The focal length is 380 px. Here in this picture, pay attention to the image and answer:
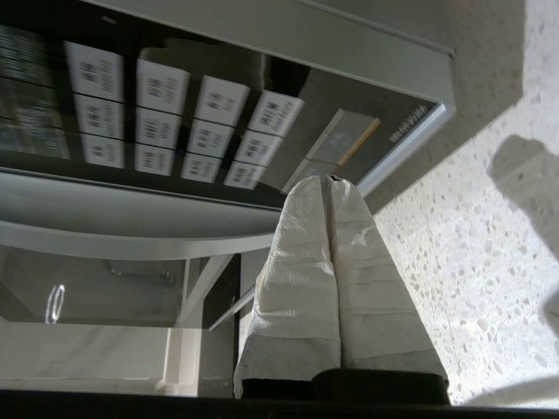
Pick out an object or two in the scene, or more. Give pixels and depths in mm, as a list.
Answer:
- button panel [174,121]: 139 mm

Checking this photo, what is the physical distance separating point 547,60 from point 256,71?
0.106 m

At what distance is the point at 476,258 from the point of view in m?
0.153

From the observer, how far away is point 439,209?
0.176 meters

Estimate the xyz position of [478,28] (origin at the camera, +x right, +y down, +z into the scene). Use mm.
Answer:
(91, -83, 167)

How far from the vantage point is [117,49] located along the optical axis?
0.111 m

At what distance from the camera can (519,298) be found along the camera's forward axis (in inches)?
5.23

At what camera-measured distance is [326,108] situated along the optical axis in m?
0.136

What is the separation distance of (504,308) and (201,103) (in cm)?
13.5

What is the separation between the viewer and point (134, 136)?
0.146 m

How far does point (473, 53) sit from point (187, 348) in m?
1.082

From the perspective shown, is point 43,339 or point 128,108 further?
point 43,339

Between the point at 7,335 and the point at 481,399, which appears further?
the point at 7,335

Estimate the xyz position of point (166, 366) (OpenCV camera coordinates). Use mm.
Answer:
(-354, 495, 1175)

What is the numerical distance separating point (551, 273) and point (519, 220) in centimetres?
2.2

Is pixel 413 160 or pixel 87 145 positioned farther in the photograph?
pixel 413 160

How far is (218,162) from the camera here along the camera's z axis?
163 mm

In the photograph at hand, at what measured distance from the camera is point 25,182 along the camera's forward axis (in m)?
0.164
